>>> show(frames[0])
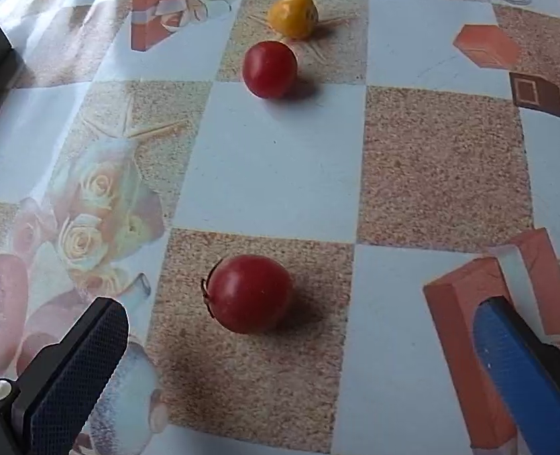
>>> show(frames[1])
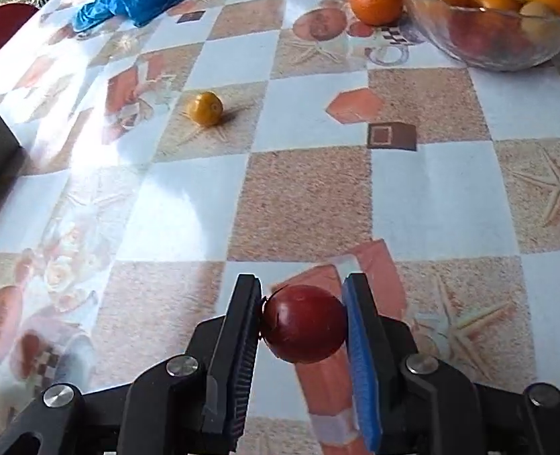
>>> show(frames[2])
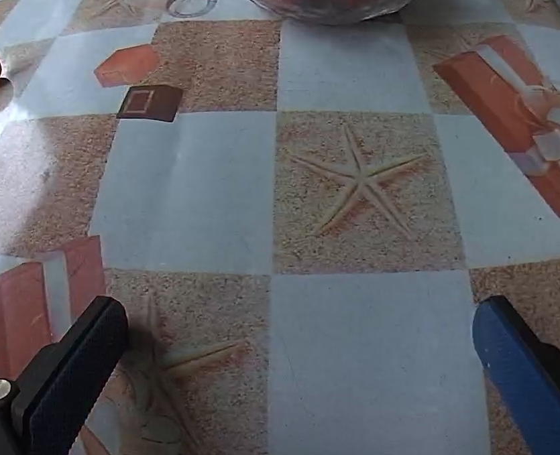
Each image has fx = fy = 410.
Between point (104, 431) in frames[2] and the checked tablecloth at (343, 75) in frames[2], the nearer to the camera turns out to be point (104, 431) in frames[2].
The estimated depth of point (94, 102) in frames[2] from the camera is 161 millimetres.
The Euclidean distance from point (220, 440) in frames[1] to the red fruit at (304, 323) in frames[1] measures 47 millimetres.
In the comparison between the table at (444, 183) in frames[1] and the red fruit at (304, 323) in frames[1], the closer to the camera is the red fruit.
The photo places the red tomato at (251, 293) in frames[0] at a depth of 110 millimetres.
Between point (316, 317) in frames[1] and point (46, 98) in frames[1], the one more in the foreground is point (316, 317) in frames[1].
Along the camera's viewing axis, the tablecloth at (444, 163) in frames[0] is 137 millimetres out.
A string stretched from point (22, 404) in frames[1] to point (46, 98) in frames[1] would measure 280 millimetres.
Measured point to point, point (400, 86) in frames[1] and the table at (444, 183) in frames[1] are 76 millimetres apart.
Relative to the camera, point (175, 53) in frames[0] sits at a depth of 174 millimetres.
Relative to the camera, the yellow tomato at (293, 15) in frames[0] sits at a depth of 156 millimetres.
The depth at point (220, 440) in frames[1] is 67 millimetres.
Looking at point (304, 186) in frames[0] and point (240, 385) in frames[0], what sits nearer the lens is point (240, 385) in frames[0].
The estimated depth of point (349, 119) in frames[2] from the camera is 151 millimetres.
